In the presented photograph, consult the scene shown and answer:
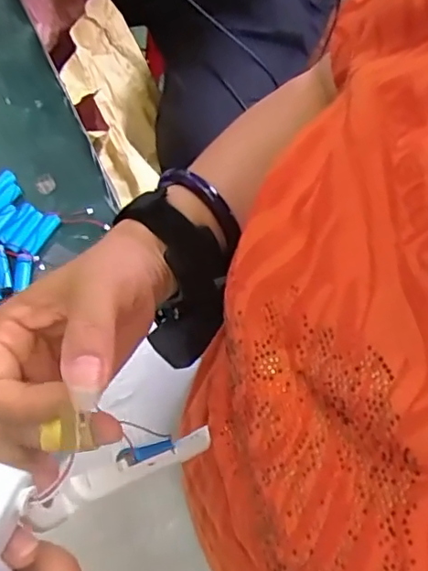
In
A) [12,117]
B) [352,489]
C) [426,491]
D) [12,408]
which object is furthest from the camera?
[12,117]

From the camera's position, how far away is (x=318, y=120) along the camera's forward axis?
0.260 meters

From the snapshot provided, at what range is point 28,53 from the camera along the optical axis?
0.640m

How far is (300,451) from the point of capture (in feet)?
0.752

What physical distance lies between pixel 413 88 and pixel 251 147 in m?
0.149

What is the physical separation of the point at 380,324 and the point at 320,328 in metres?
0.029

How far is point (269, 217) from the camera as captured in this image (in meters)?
0.254

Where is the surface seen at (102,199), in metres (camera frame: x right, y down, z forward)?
(-0.115, -0.088, 0.584)

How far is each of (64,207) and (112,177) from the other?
0.222 meters

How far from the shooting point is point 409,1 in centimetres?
21.7

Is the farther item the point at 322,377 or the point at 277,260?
the point at 277,260

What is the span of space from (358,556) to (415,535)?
0.023 meters

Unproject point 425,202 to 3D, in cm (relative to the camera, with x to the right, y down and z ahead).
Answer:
(7.0, -2.7, 19.1)

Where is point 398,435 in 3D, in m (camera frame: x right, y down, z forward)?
(0.060, 0.049, 0.188)

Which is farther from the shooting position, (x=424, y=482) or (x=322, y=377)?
(x=322, y=377)

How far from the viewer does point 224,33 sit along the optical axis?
84.8 cm

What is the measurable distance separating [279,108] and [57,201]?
1.003 ft

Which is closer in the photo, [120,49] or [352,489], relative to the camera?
[352,489]

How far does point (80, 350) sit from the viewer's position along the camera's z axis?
227 millimetres

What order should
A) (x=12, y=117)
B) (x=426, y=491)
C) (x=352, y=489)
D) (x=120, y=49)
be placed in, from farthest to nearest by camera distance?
1. (x=120, y=49)
2. (x=12, y=117)
3. (x=352, y=489)
4. (x=426, y=491)

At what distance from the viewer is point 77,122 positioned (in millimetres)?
642

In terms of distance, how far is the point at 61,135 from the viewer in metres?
0.620

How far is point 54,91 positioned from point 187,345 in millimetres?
419
